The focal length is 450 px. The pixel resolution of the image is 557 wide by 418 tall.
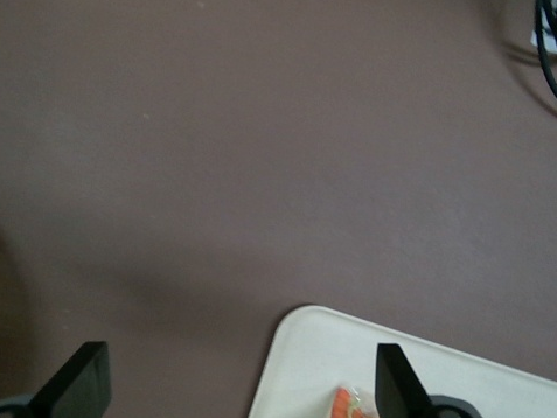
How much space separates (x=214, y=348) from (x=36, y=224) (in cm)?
18.9

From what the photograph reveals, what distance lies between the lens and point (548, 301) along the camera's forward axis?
1.295ft

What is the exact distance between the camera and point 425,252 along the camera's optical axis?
0.397 m

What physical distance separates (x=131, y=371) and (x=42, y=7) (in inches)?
13.20

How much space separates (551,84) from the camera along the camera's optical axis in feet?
1.299

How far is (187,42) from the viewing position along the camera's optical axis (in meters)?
0.406

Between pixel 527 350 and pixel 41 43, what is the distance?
509mm

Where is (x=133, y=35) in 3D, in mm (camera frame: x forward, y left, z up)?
(406, 131, 157)

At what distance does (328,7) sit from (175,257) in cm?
26.3

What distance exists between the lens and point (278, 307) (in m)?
0.394

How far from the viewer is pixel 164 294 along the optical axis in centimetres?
39.4

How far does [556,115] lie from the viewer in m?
0.404

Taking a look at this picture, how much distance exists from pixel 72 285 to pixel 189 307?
0.103 m

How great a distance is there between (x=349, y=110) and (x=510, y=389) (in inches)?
11.00

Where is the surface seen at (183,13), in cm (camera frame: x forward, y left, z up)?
(40.8, 8.6, 17.8)

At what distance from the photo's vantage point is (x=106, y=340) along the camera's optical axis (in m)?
0.392

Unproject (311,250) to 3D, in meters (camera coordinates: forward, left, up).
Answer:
(0.397, -0.029, -0.036)

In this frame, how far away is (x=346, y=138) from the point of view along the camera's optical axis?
0.403 metres
